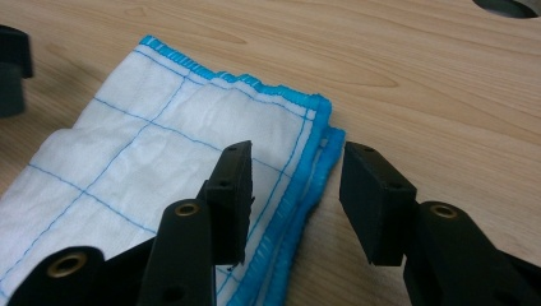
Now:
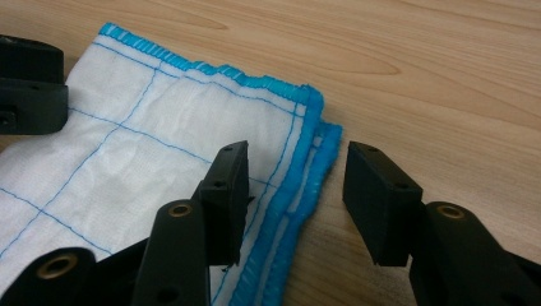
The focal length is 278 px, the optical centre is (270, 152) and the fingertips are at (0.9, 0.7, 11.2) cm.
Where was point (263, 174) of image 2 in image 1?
[277, 164]
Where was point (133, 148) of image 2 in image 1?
[163, 142]
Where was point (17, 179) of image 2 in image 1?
[61, 164]
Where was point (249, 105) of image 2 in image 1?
[265, 108]
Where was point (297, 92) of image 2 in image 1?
[309, 99]
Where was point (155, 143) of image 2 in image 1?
[182, 138]
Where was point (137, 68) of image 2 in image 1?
[169, 74]
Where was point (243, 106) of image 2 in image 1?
[260, 109]
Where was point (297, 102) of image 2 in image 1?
[308, 108]
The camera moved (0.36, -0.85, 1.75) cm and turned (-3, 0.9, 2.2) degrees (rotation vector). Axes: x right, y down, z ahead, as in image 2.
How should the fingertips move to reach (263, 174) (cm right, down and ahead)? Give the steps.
Match in image 1: (277, 164)
Lens distortion: small
With the camera's turn undone = (277, 164) rotated by (3, -0.9, -2.2) degrees = (273, 149)
Parallax in y = 149 - 174 = -25 px
Pixels from centre = 149 - 152 = -3 px
Depth = (focal length · move down - pixels from centre · move ahead) / parallax = (278 · (-0.85) - (-3) · 1.75) / (-25) = (-236.3 - (-5.25)) / (-25) = -231.05 / (-25) = 9.2 cm
Right of the camera = (x - centre x) · depth / focal length = (263 - 270) · 9.2 / 278 = -0.2 cm
Down from the camera = (y - centre y) · depth / focal length = (174 - 152) · 9.2 / 278 = 0.7 cm
Offset = (right, down, depth) - fingertips = (-0.2, 0.7, 9.2) - (0.9, 0.7, 11.2) = (-1.1, 0.0, -2.0) cm
Between the fingers? yes
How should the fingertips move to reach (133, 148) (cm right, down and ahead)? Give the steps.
Match in image 1: (163, 142)
Lens distortion: small
With the camera's turn undone = (163, 142) rotated by (3, -0.9, -2.2) degrees = (157, 132)
Parallax in x = 157 - 133 = 24 px
Pixels from centre = 157 - 270 = -113 px
Depth = (focal length · move right - pixels from centre · move ahead) / parallax = (278 · 0.36 - (-113) · 1.75) / 24 = (100.08 - (-197.75)) / 24 = 297.83 / 24 = 12.4 cm
Right of the camera = (x - centre x) · depth / focal length = (133 - 270) · 12.4 / 278 = -6.1 cm
Down from the camera = (y - centre y) · depth / focal length = (148 - 152) · 12.4 / 278 = -0.2 cm
Offset = (right, down, depth) - fingertips = (-6.1, -0.2, 12.4) - (0.9, 0.7, 11.2) = (-7.0, -0.9, 1.2) cm
Between the fingers? no
